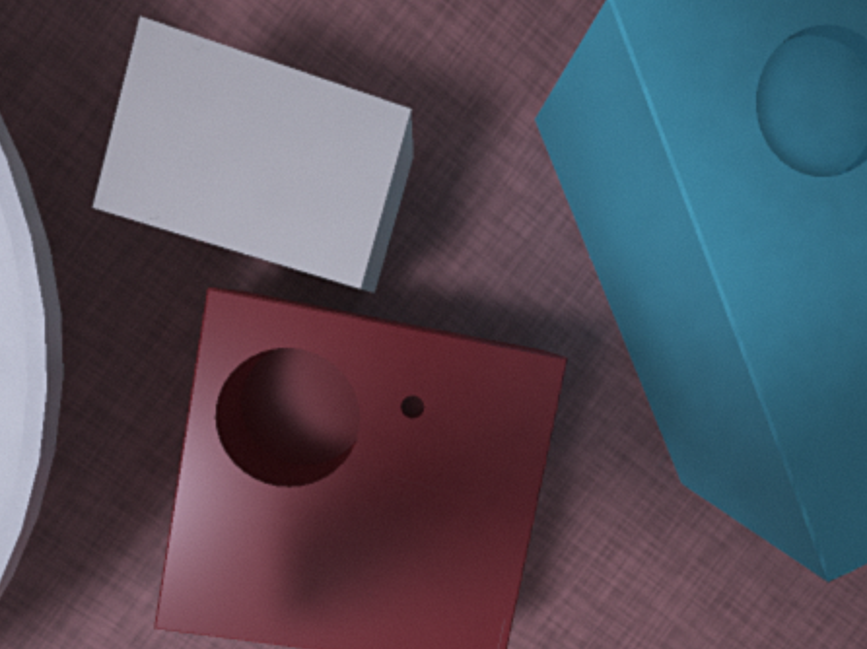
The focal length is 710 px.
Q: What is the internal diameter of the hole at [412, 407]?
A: about 0.5 centimetres
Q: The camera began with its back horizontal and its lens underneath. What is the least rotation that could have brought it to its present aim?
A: about 2°
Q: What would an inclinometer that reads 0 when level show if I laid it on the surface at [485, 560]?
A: about 0°
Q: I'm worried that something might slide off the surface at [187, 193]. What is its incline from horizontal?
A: about 0°
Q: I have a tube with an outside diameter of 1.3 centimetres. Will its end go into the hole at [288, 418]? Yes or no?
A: yes
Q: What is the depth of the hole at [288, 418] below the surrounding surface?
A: about 2.0 centimetres
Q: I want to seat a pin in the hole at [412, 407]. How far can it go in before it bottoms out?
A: about 0.5 centimetres
